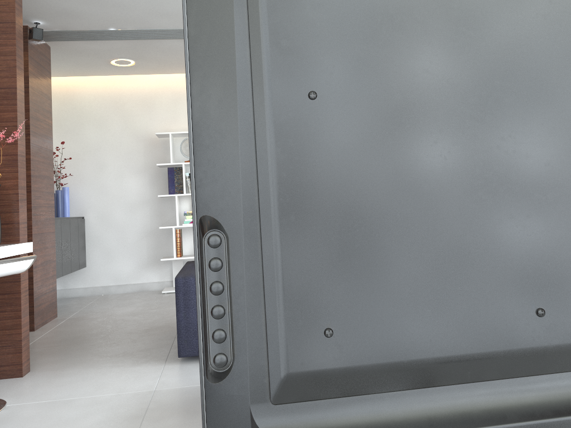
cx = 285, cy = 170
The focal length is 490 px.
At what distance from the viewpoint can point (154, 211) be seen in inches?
231

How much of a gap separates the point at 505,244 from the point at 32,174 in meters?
4.34

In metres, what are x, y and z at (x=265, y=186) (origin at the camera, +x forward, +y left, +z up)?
(0.44, 0.02, -0.02)

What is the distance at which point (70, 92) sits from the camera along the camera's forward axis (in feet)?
19.2

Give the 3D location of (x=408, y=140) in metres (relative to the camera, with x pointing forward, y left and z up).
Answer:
(0.46, -0.11, 0.03)

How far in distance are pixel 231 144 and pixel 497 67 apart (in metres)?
0.27

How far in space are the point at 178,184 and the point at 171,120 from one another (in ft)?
2.71

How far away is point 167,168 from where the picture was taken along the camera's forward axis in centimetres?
570

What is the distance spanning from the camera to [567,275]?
1.53ft

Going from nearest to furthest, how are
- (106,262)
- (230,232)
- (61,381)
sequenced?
1. (230,232)
2. (61,381)
3. (106,262)

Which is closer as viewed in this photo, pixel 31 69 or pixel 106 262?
pixel 31 69

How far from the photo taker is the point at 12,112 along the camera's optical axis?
2.92 m

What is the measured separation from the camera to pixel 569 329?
462 mm

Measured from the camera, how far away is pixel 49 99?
4625 millimetres

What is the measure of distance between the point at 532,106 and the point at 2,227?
10.1ft

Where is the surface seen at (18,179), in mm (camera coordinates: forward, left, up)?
(2895, 1568, -57)

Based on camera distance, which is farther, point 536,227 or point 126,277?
point 126,277

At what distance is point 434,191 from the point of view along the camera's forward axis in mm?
458

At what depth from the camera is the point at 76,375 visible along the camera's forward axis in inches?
109

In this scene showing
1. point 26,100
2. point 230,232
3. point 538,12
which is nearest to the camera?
point 230,232

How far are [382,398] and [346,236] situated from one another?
150mm

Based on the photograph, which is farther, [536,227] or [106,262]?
[106,262]

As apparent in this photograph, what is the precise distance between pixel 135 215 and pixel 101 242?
1.59ft
